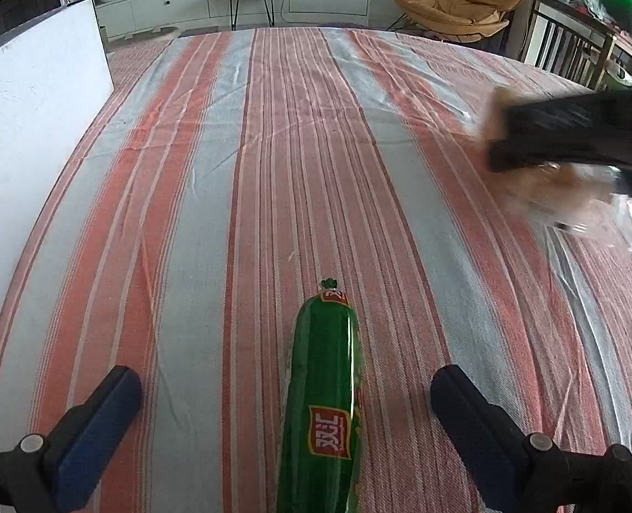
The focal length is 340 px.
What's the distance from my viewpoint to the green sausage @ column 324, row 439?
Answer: 81 millimetres
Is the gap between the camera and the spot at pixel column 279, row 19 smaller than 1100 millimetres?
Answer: nope
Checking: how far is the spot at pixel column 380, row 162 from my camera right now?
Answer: 191 millimetres
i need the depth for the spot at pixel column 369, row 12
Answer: 2120 millimetres
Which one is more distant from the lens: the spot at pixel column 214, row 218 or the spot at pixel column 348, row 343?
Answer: the spot at pixel column 214, row 218
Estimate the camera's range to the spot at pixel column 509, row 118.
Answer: 121 millimetres
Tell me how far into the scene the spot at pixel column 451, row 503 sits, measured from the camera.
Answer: 86 millimetres
